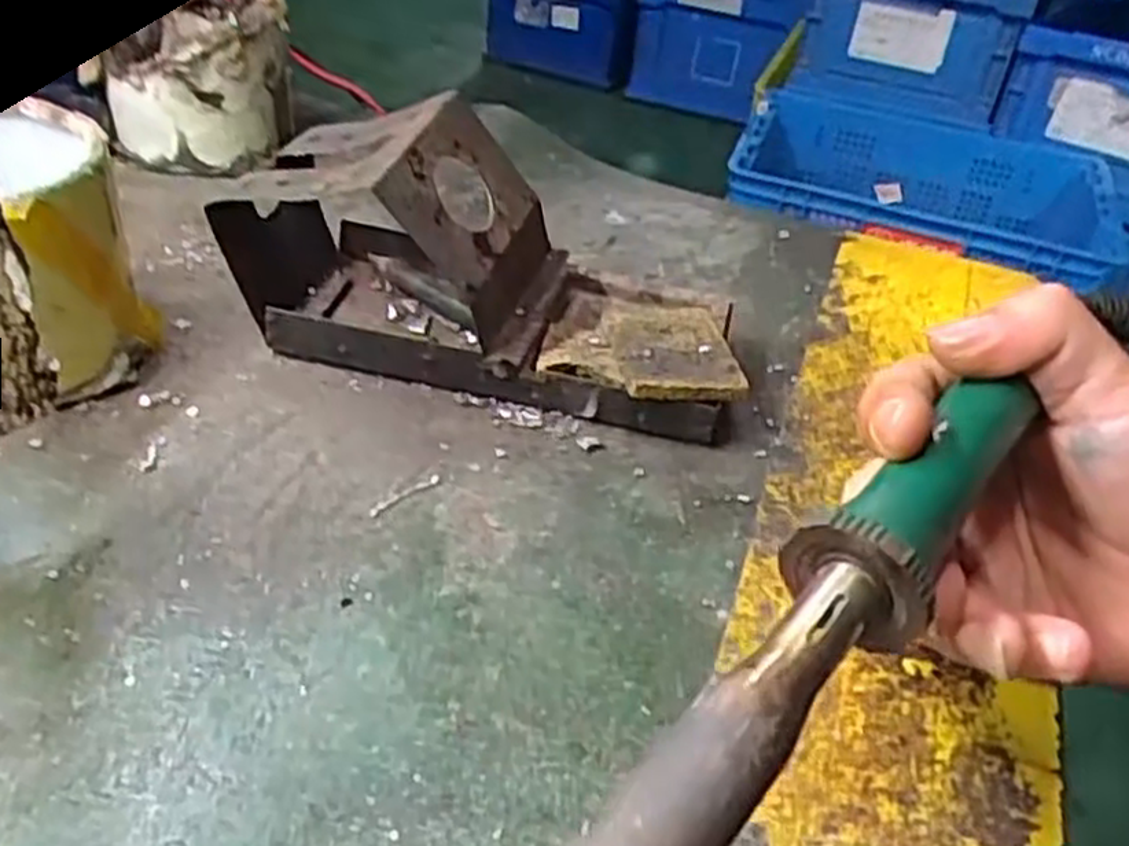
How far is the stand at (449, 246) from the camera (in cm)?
36.2
